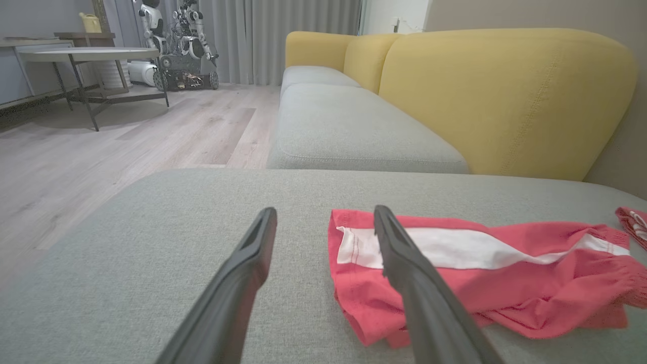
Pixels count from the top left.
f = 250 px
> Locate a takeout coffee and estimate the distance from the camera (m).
I can't see the takeout coffee here.
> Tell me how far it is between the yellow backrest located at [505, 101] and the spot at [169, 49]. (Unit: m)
3.56 m
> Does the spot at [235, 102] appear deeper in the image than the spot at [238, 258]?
Yes
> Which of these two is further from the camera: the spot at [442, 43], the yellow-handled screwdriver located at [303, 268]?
I'd need a view that shows the yellow-handled screwdriver, and this one doesn't.
